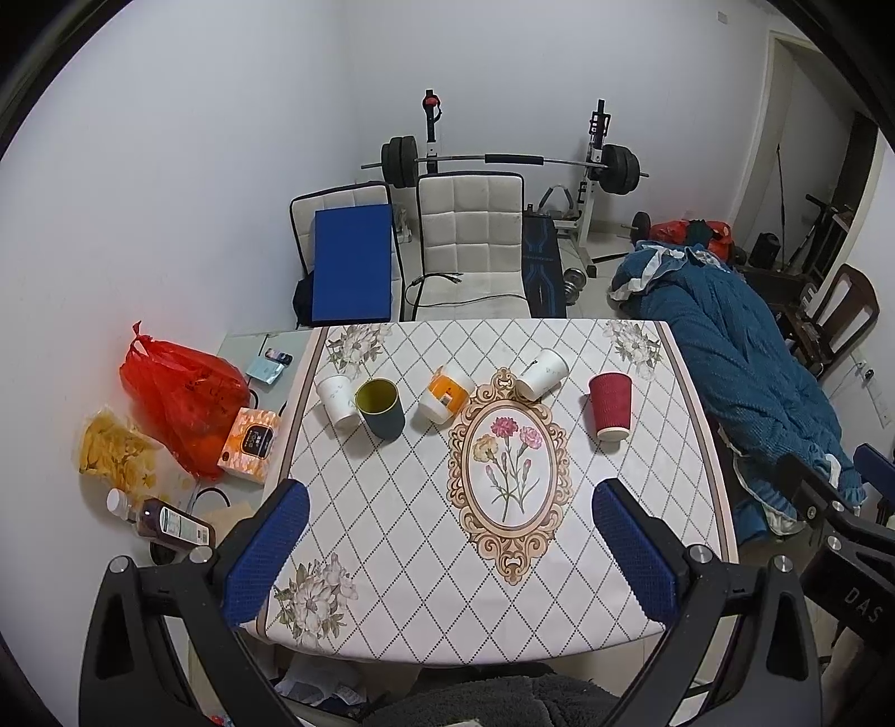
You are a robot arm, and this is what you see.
the patterned table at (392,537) or the white paper cup at (542,373) farther away: The white paper cup
depth at the orange box: 55.0 cm
the white paper cup at (542,373) max extent: 10.5 cm
the red ribbed paper cup at (609,404) distance from lens: 55.6 cm
the small white cup at (336,399) distance from lens: 59.4 cm
Distance (the patterned table, the red plastic bag at (179,392)): 46.8 cm
